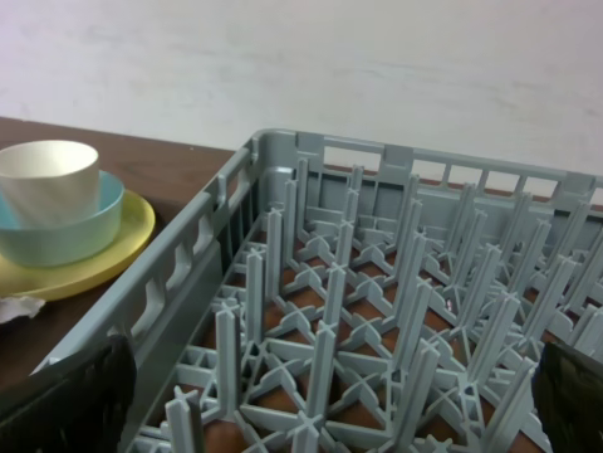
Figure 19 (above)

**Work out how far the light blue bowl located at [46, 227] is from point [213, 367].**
Roughly 0.189 m.

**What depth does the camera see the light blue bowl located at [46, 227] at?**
Roughly 0.348 m.

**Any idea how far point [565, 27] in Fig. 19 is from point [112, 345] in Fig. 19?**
Roughly 0.592 m.

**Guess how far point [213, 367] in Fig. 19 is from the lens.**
Roughly 0.282 m.

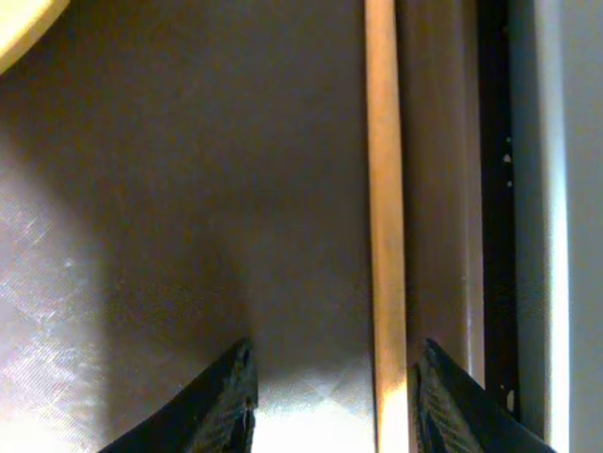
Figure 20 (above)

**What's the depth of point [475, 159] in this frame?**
Roughly 0.093 m.

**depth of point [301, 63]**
Roughly 0.096 m.

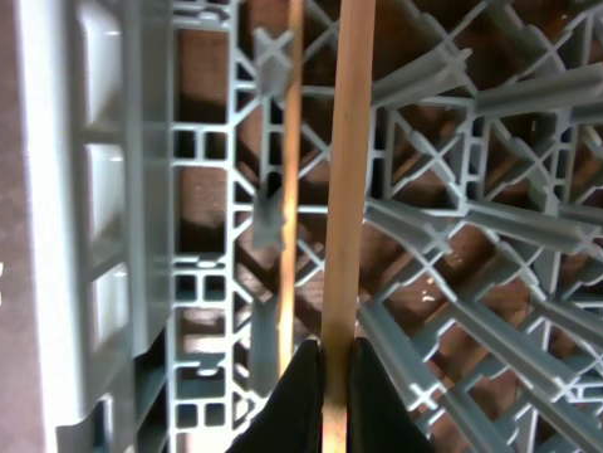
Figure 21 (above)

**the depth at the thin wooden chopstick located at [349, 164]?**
Roughly 0.085 m.

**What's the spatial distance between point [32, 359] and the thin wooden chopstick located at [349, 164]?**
Roughly 0.208 m.

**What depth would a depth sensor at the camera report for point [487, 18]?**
Roughly 0.198 m.

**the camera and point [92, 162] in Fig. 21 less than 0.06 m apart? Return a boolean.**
False

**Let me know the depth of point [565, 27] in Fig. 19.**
Roughly 0.472 m.

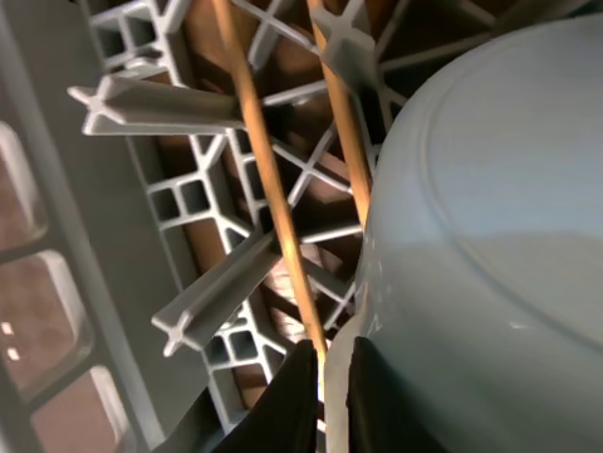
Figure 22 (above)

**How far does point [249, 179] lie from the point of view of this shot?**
Roughly 0.164 m.

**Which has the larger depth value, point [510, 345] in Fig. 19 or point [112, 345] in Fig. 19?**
Point [510, 345] in Fig. 19.

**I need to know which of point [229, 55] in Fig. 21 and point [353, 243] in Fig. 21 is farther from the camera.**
Point [229, 55] in Fig. 21.

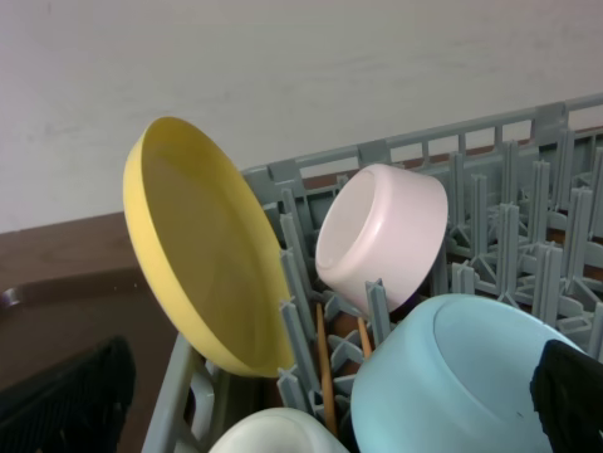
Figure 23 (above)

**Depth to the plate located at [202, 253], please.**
Roughly 0.272 m.

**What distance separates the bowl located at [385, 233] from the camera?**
Roughly 0.262 m.

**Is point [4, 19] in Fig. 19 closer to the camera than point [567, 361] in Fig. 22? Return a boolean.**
False

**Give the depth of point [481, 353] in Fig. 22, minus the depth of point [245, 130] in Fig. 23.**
-0.525 m.

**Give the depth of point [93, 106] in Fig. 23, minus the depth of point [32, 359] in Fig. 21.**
0.384 m.

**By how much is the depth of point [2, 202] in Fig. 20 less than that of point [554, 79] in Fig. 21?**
0.052 m.

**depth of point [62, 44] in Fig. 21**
Roughly 0.104 m.

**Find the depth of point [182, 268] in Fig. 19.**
Roughly 0.282 m.

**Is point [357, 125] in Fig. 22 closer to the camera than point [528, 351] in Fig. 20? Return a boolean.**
False

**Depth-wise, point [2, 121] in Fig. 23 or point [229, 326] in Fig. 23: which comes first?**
Point [229, 326] in Fig. 23.

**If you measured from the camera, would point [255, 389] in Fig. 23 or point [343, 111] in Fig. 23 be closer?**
Point [255, 389] in Fig. 23.

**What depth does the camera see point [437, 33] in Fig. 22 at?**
Roughly 0.146 m.

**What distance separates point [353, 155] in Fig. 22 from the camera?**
Roughly 0.137 m.

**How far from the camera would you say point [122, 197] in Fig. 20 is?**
Roughly 0.093 m.

